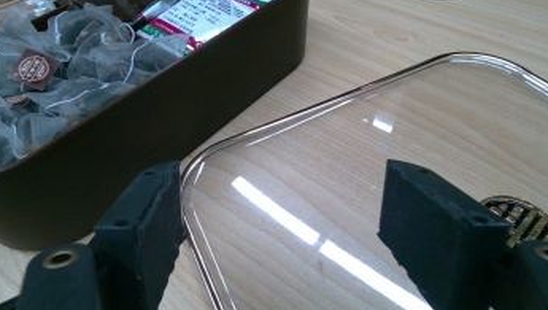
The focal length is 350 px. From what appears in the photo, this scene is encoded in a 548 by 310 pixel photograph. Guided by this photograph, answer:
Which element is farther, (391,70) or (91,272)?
(391,70)

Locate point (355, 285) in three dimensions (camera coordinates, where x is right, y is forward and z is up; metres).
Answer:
(0.037, 0.162, -0.060)

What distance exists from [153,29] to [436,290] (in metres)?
0.208

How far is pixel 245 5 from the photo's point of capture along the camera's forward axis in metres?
0.222

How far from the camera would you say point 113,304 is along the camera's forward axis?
6.6cm

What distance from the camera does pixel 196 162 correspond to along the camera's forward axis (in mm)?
206

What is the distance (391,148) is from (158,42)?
0.488 feet

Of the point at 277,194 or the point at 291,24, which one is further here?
the point at 291,24

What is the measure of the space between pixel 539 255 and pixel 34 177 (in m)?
0.161

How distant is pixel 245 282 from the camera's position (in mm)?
162

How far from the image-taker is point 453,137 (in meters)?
0.218

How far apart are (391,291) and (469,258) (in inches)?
3.91

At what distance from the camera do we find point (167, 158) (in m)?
0.194

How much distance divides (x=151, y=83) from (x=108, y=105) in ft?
0.074

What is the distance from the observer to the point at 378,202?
0.622ft

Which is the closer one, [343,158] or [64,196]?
[64,196]

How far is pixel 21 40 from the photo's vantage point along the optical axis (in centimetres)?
18.5

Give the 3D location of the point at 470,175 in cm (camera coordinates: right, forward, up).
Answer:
(11.0, 20.0, -1.2)

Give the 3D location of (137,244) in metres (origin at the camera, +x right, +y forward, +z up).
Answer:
(-0.026, 0.064, -0.017)

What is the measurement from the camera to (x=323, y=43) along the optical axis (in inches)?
11.14

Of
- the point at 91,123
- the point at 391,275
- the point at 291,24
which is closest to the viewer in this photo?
the point at 91,123

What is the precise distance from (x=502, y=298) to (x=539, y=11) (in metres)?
0.333

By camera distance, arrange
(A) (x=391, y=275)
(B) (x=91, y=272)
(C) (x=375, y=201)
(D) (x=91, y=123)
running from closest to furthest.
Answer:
(B) (x=91, y=272) → (D) (x=91, y=123) → (A) (x=391, y=275) → (C) (x=375, y=201)
